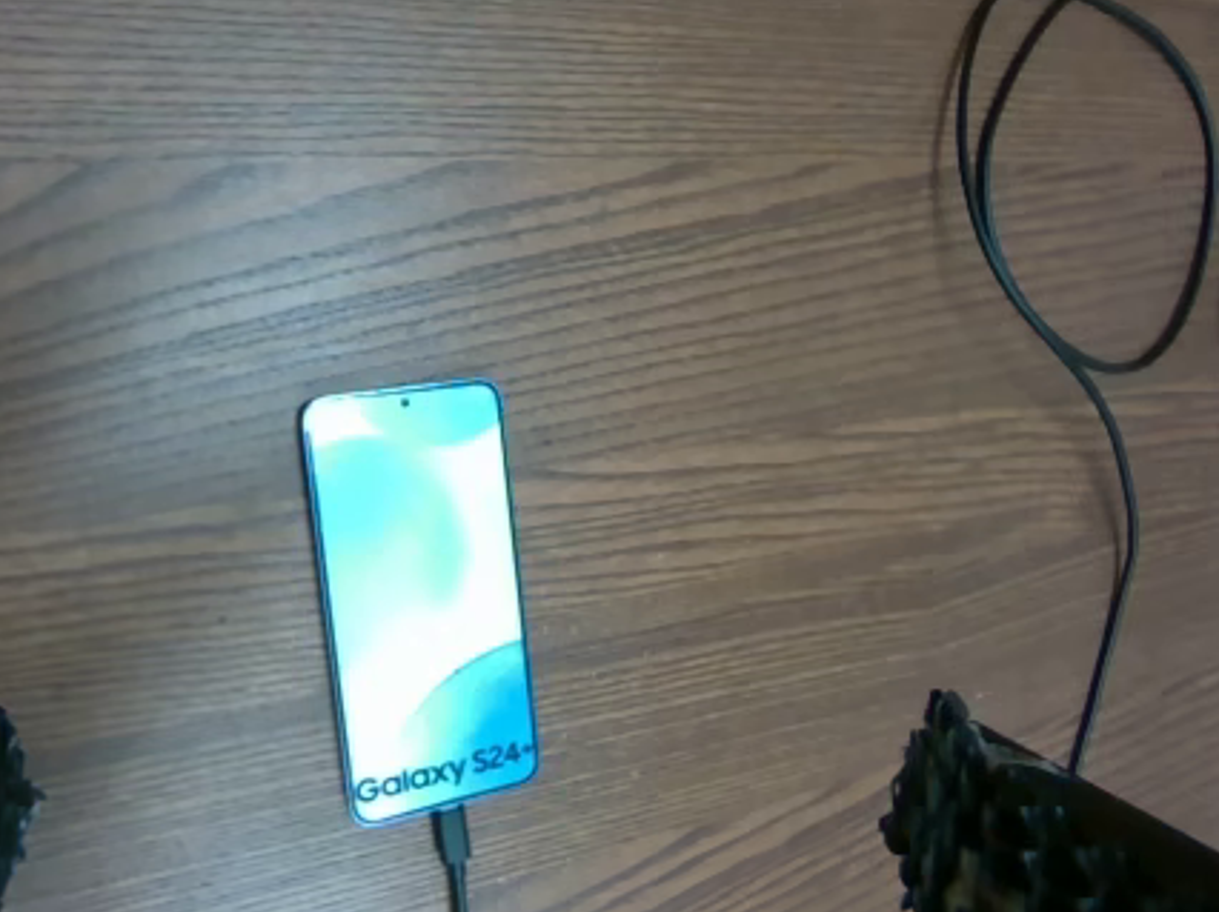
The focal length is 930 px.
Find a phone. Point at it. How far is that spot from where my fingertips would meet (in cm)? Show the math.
Where the fingertips would meet: at (467, 759), depth ≈ 9.5 cm
Phone: at (402, 444), depth ≈ 33.8 cm
Ahead = object depth - fingertip depth = 33.8 - 9.5 = 24.3 cm
Right of the fingertips ≈ -2.6 cm
Down from the fingertips ≈ -2.9 cm
Total distance = sqrt(ahead^2 + right^2 + down^2) = sqrt(24.3^2 + (-2.6)^2 + (-2.9)^2) = 24.6 cm
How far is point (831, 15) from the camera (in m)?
0.413
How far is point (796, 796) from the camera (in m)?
0.418
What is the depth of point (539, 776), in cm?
37.1
